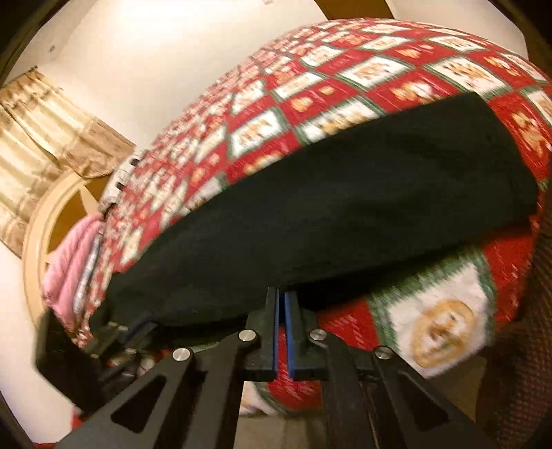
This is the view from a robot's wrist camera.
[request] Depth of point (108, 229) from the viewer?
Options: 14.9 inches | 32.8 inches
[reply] 32.8 inches
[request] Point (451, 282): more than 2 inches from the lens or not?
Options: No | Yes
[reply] Yes
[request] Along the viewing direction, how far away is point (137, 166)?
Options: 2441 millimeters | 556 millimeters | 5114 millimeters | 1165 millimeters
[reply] 1165 millimeters
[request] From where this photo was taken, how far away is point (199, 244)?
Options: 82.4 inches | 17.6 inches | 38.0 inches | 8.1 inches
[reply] 8.1 inches
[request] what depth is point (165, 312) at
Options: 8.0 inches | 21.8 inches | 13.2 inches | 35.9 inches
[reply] 8.0 inches
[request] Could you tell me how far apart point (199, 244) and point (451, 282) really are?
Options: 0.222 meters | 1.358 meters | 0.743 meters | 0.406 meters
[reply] 0.222 meters
